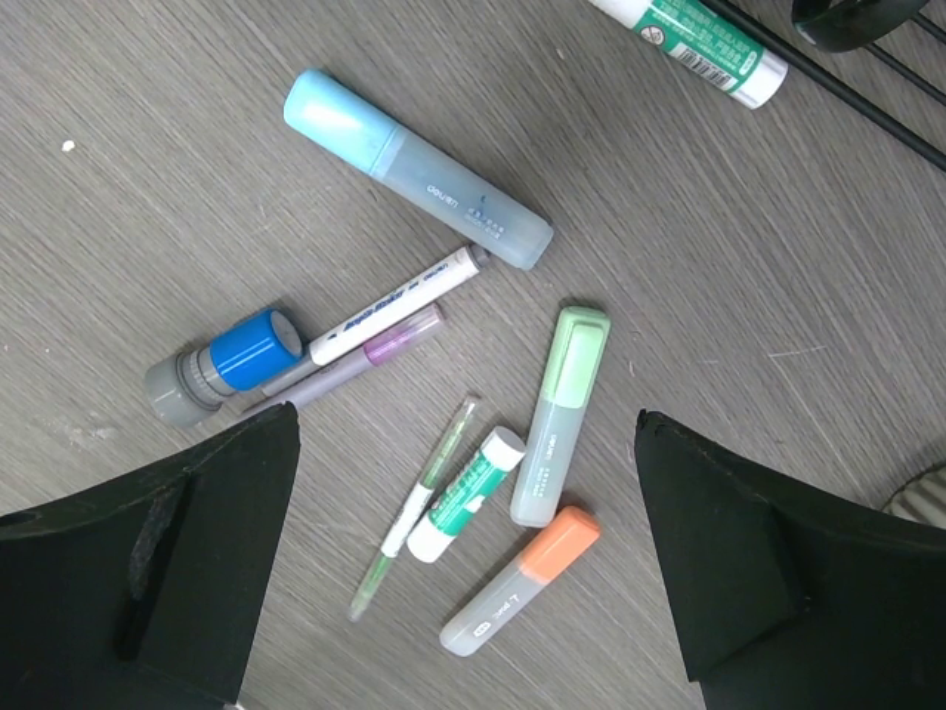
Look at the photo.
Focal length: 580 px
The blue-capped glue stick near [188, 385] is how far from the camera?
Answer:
Around 24.8 cm.
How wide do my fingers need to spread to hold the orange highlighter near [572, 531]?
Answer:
2.2 cm
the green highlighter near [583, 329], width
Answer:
About 2.2 cm, judging by the image.
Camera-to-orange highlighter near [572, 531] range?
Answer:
Maybe 29.7 cm.
